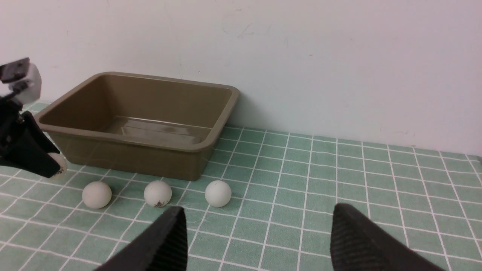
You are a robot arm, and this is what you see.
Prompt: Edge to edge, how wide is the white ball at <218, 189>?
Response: 4.0 centimetres

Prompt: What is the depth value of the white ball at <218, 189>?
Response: 50.7 centimetres

